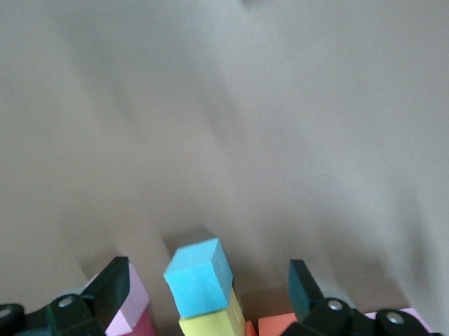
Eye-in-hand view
TCP lateral offset to the blue block at (198, 274) = Left by 2.0 centimeters.
wrist frame vert delta from the tool axis to the blue block at (198, 274) = Down by 6.3 centimeters.
